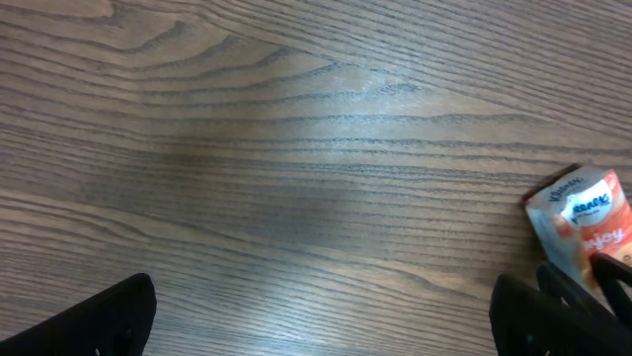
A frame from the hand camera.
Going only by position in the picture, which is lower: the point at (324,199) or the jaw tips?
the jaw tips
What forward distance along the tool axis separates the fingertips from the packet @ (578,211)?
~10.9 cm
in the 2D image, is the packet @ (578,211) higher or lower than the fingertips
higher
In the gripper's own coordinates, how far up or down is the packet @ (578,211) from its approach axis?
down: 3.9 cm
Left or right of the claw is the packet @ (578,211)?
right
